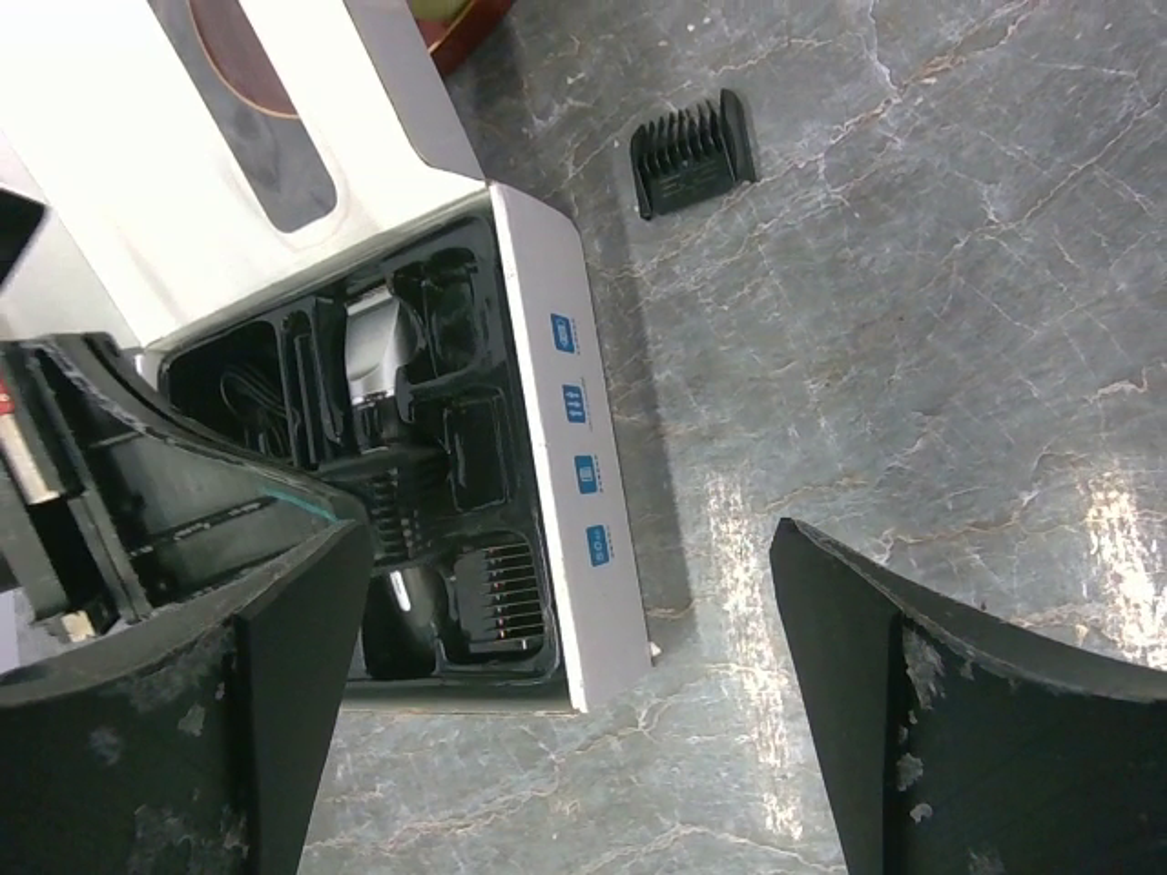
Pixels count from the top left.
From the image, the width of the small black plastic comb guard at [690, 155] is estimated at 47 millimetres.
